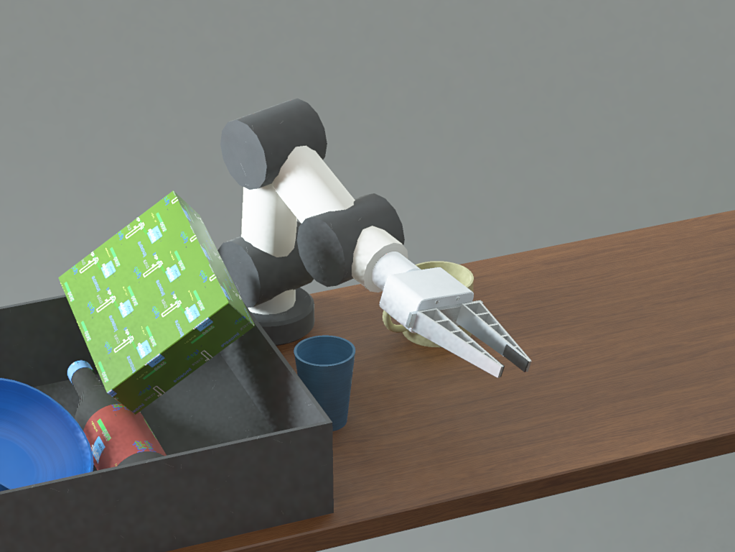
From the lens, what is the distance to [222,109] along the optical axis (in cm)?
584.2

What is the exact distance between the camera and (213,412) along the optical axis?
2.736m

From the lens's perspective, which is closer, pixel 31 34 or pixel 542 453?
pixel 542 453

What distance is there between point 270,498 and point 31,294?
2.546 m

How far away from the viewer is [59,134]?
5709mm

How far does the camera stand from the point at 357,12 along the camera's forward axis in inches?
253.46

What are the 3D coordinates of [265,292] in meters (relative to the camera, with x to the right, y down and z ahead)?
(-0.128, 0.020, 2.845)

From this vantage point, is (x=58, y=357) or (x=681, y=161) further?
(x=681, y=161)

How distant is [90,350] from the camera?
2603 mm

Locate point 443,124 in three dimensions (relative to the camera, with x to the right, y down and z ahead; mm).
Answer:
(193, -385, 5751)

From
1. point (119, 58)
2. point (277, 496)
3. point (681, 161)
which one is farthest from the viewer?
point (119, 58)

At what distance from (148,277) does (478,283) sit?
57.8 cm

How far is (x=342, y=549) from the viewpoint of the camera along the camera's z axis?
4.103 m

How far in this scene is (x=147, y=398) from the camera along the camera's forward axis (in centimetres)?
258.8

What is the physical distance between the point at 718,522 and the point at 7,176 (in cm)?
213.6

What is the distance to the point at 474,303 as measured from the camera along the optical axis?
105.34 inches

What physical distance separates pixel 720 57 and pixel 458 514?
147.59 inches

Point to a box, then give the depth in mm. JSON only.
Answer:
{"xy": [155, 303], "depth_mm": 2588}
